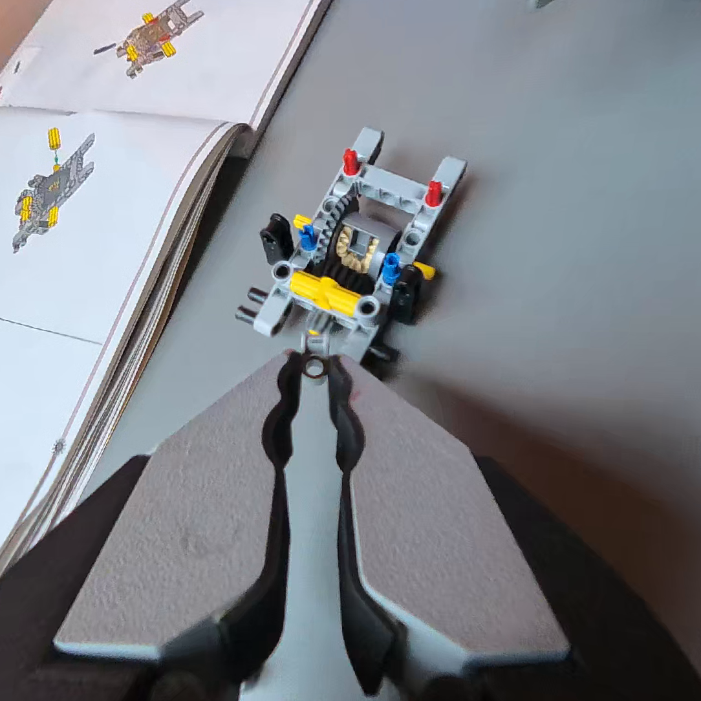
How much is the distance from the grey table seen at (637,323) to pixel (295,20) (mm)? 221 millimetres.
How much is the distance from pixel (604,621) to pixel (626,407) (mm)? 104 millimetres.
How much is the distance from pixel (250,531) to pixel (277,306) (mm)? 115 millimetres.
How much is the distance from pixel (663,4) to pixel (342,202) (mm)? 162 millimetres.
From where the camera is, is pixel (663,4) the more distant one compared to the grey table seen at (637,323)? Yep.
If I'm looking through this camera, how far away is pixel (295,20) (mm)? 278 millimetres.
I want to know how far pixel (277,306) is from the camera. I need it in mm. 183 millimetres.
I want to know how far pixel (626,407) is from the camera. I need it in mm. 158 millimetres.
